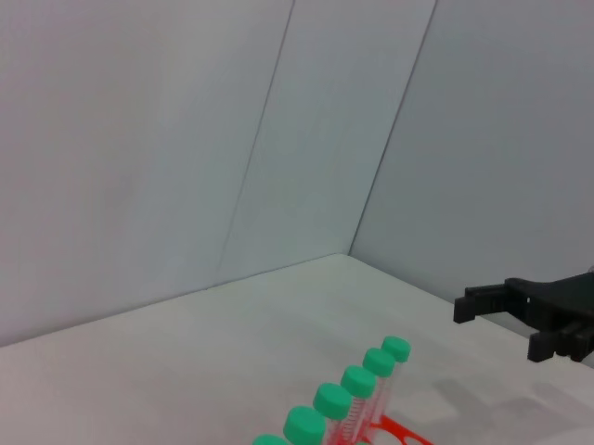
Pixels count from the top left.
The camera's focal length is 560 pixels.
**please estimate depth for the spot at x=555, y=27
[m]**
0.803 metres or so.

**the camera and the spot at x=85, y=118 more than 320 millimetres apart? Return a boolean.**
true

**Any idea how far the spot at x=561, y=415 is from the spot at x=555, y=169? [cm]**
It comes to 35.1 centimetres.

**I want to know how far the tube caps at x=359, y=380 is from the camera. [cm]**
Its depth is about 35.3 centimetres.

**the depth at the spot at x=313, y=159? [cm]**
Around 76.6 centimetres.

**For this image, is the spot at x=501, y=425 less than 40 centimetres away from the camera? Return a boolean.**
false

